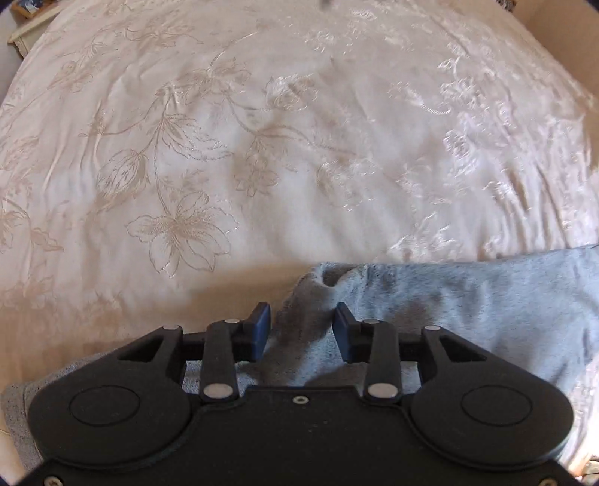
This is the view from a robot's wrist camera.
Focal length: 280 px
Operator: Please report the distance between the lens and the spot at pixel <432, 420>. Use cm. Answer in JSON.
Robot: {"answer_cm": 4.7}
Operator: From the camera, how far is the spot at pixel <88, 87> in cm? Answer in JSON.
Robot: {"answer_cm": 22.6}
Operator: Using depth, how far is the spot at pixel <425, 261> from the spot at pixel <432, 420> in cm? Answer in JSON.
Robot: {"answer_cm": 17.3}
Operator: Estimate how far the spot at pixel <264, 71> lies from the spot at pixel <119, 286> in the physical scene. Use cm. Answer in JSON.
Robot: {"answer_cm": 24.6}
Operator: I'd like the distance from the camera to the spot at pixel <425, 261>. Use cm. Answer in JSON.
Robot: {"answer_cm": 20.4}
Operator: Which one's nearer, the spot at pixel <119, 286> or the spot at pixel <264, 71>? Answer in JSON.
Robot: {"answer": "spot at pixel <119, 286>"}
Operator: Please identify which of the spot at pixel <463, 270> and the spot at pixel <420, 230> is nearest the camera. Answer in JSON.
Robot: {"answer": "spot at pixel <463, 270>"}
